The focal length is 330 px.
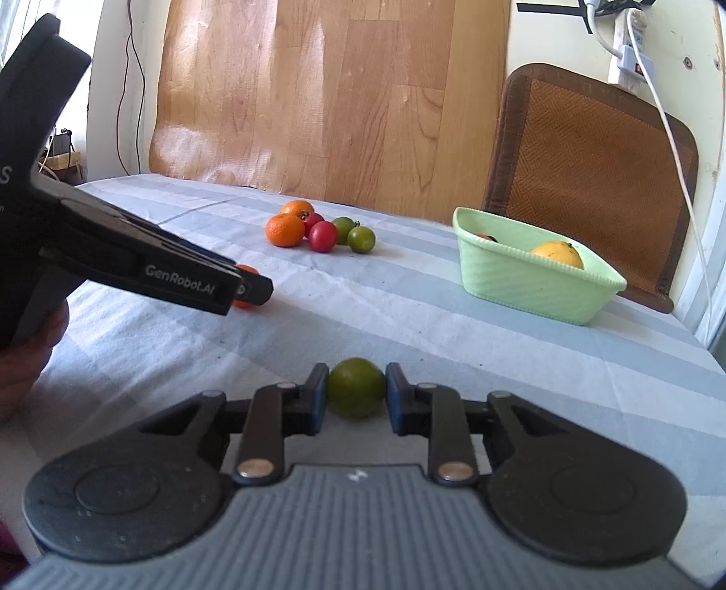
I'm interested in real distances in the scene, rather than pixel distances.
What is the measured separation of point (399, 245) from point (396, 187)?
21.0 centimetres

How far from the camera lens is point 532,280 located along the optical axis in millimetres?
249

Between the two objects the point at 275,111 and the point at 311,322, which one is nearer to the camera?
the point at 311,322

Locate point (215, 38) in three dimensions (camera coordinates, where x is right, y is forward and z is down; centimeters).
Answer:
(-29.6, 52.8, -54.0)

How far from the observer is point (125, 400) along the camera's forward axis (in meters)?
0.13

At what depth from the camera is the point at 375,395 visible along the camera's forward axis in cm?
13.0

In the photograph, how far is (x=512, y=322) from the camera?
0.25m

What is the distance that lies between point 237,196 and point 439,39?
420 millimetres

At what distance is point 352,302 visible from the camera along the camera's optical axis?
0.810 ft

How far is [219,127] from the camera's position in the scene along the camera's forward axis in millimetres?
615

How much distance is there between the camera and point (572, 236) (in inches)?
17.98

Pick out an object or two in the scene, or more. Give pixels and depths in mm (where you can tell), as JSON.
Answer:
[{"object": "white cable", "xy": [670, 136]}, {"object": "green tomato", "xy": [356, 387], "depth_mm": 128}]

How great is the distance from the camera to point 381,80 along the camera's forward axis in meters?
0.48

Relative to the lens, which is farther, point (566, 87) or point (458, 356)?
point (566, 87)

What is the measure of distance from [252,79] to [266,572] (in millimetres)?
714

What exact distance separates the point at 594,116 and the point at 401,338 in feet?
1.52

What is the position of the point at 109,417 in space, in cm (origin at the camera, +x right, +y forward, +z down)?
(-11.5, 12.0, 5.9)

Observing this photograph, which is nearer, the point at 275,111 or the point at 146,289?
the point at 146,289
